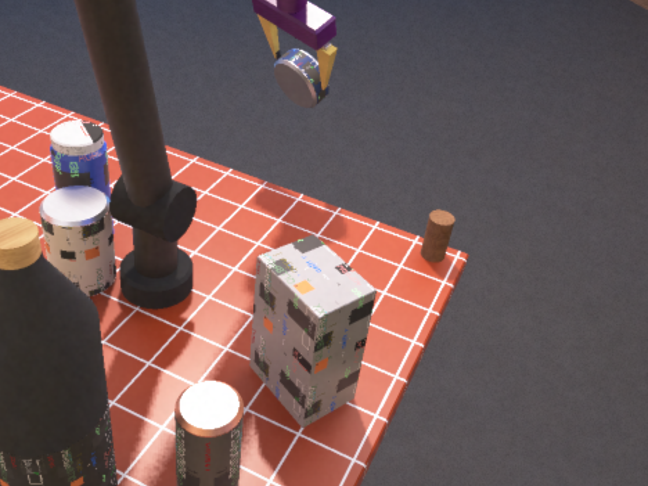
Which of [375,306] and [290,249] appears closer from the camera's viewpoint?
[290,249]

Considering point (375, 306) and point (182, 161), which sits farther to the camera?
point (182, 161)

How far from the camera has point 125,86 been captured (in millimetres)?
615

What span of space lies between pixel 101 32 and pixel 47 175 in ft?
1.55

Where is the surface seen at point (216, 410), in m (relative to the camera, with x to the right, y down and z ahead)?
(-0.082, 0.128, 0.550)

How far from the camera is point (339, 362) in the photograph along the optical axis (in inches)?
26.79

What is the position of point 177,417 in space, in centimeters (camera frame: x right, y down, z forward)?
(-11.1, 13.2, 54.5)

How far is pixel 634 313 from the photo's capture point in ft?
6.96

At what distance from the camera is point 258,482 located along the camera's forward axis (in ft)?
2.16

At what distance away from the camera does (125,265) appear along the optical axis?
81.1 centimetres

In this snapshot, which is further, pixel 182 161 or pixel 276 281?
pixel 182 161

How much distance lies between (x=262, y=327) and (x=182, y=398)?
0.16m

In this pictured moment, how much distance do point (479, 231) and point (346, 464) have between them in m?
1.76

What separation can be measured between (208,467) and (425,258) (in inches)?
18.15

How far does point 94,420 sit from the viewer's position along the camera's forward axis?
49.8 centimetres

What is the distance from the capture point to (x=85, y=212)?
2.486 ft

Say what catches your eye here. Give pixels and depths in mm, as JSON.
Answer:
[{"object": "bottle", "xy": [40, 395], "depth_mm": 445}, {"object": "box", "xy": [309, 327], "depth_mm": 631}, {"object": "can", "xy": [208, 452], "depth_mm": 548}]

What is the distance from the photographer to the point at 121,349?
76.0 cm
